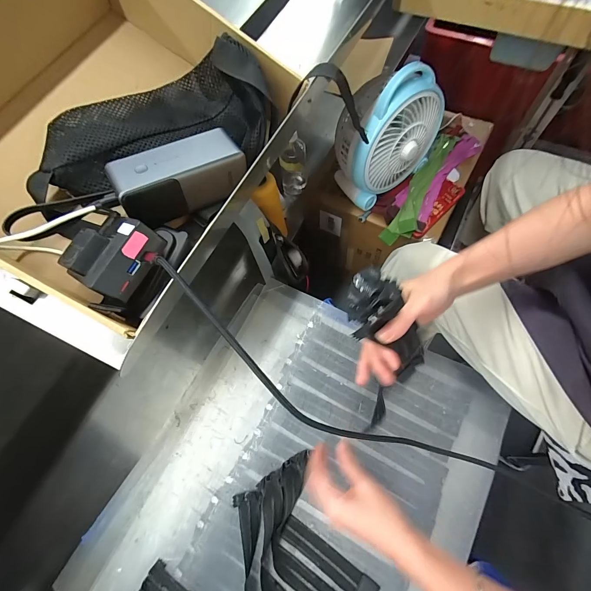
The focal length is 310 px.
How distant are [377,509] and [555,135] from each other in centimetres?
102.5

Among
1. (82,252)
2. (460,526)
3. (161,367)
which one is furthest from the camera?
(161,367)

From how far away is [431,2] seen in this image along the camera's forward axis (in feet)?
1.32

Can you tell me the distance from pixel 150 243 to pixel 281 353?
1.079 feet

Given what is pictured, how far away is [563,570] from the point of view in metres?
0.68

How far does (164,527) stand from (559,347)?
24.10 inches

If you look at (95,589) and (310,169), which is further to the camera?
(310,169)

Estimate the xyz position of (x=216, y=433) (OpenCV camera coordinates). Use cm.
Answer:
(-13.3, 23.1, 51.8)

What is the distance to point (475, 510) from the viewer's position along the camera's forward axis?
45.9cm

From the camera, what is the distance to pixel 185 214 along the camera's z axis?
33.3cm

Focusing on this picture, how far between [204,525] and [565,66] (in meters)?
1.08

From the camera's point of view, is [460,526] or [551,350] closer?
[551,350]

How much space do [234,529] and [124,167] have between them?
1.704 feet

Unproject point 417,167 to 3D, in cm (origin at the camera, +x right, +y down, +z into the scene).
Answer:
(27.7, -29.0, 69.9)

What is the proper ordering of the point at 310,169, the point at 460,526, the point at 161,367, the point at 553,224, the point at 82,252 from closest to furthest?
the point at 82,252
the point at 553,224
the point at 460,526
the point at 161,367
the point at 310,169

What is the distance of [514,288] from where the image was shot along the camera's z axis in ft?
1.36

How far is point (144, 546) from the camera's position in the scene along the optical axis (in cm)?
47.1

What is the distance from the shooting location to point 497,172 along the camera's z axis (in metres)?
0.63

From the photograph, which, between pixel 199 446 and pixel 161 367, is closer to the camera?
pixel 199 446

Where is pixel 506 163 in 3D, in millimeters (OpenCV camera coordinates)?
(421, -264, 614)

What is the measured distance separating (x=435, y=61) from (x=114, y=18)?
885 millimetres

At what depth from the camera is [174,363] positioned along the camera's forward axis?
2.434 feet

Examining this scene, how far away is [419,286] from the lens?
0.32 metres
